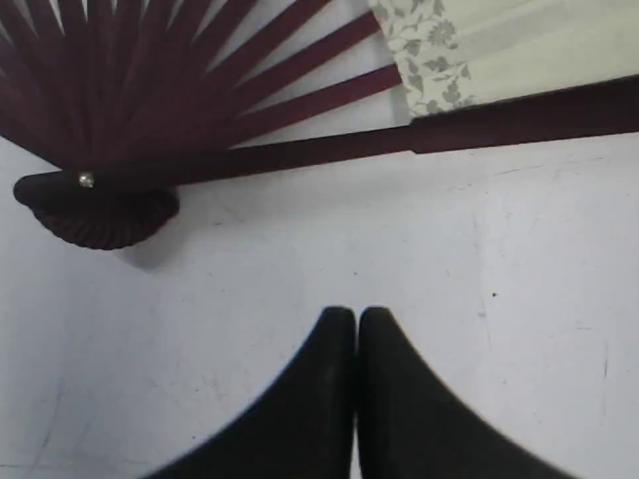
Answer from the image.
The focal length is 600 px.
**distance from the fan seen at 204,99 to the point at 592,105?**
0.136 m

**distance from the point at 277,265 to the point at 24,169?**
0.102 m

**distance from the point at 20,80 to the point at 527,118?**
0.182 m

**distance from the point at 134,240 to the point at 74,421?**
0.081 m

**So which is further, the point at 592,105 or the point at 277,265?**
The point at 277,265

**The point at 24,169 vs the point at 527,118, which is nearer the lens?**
The point at 527,118

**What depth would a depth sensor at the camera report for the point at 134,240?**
0.222 m

